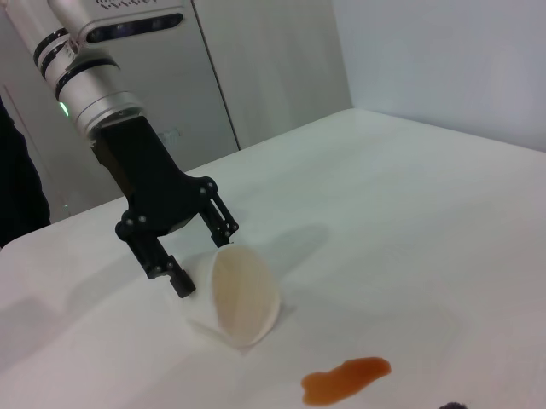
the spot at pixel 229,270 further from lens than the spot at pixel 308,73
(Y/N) N
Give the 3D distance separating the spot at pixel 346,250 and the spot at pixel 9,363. It comes to 12.7 inches.
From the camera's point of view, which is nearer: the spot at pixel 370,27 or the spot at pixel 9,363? The spot at pixel 9,363 is the nearer one.
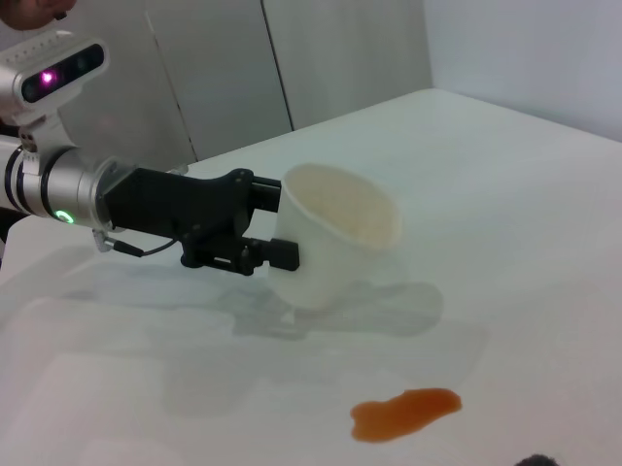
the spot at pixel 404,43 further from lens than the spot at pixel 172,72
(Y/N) N
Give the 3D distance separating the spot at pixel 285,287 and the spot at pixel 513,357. It comes to 5.7 inches.
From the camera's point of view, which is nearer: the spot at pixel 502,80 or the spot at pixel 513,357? The spot at pixel 513,357 is the nearer one.
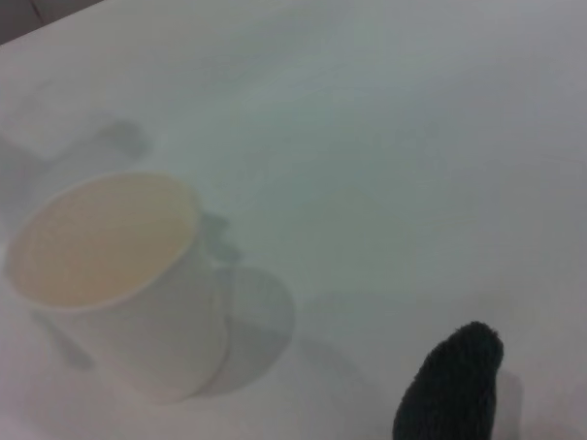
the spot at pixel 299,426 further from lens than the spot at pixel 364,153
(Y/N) N
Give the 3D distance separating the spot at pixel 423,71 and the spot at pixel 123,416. It comes to 11.5 inches.
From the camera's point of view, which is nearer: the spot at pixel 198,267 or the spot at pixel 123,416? The spot at pixel 198,267 is the nearer one.
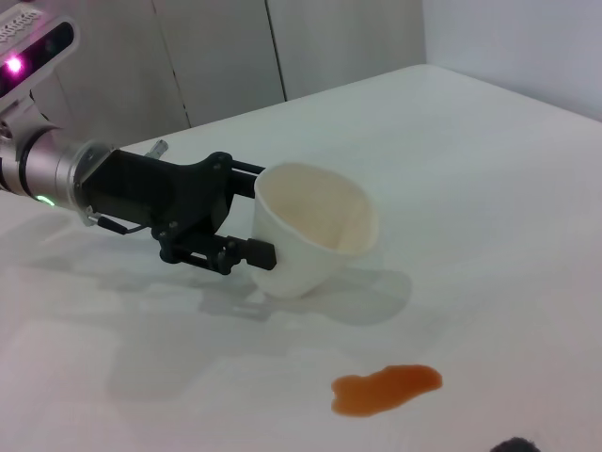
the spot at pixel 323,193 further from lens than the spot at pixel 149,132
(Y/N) N
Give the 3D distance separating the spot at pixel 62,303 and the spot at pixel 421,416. It comes to 11.6 inches.
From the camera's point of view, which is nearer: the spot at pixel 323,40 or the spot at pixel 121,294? The spot at pixel 121,294 is the nearer one.
